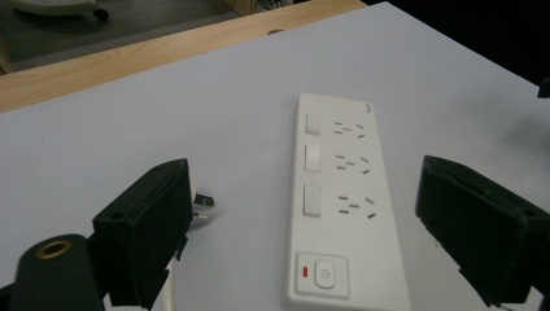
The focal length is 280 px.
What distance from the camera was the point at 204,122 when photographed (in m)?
0.303

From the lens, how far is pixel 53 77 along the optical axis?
1.126 feet

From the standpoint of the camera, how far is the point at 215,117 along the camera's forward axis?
0.310 m

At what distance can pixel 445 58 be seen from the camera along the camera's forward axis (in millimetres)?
447

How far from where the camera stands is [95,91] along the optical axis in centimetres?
31.1

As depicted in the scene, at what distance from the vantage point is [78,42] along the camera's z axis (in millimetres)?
1375

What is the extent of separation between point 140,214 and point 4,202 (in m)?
0.246

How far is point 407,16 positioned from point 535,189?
37.7cm

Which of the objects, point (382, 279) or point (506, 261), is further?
point (382, 279)

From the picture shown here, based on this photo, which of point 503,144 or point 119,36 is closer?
point 503,144

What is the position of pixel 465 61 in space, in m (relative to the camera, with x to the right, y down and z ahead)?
(0.305, -0.152, 0.448)

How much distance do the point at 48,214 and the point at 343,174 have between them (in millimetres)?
245

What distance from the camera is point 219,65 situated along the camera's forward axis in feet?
1.202

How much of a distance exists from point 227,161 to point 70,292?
0.749 ft

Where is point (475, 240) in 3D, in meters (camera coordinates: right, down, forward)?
(0.051, 0.022, 0.072)

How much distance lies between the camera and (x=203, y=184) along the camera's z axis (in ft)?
0.841

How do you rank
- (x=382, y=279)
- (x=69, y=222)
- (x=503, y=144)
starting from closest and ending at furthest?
(x=382, y=279)
(x=69, y=222)
(x=503, y=144)

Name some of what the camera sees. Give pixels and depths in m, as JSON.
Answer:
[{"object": "strip", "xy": [337, 195], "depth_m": 0.238}, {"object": "plug", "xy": [204, 201], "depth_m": 0.221}]
